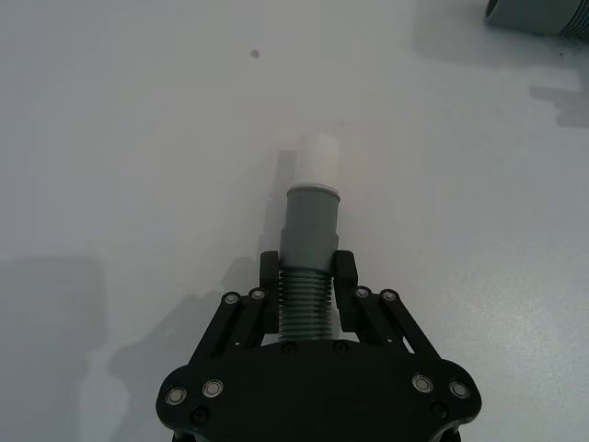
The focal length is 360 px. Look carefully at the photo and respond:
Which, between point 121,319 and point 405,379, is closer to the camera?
point 405,379

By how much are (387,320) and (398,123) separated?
114 millimetres

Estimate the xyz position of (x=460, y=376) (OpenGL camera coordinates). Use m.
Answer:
(0.047, -0.043, -0.102)

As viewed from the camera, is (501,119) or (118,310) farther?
(501,119)

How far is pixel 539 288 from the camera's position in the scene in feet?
0.601

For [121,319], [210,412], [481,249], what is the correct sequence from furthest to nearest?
[481,249], [121,319], [210,412]

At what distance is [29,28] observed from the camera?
19.4 cm

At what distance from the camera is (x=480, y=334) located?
17.3 cm

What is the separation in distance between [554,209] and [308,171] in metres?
0.138

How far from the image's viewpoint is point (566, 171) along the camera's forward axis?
0.670 ft

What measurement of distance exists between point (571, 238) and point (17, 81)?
30.3cm

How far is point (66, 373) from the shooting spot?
5.87 inches

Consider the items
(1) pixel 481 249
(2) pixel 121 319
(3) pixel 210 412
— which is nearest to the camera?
(3) pixel 210 412

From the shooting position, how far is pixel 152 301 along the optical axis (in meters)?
0.160

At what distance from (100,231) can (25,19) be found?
131mm

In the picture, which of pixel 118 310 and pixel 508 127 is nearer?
pixel 118 310

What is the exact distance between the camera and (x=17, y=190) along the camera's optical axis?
0.169 m

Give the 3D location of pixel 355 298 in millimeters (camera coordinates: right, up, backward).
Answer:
(25, -31, -147)

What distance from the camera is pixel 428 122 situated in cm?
20.2

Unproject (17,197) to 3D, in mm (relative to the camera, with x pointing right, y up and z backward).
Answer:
(-129, 12, -168)

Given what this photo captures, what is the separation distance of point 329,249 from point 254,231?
0.121ft

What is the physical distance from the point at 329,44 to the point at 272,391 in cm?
18.9

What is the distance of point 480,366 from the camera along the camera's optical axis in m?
0.169
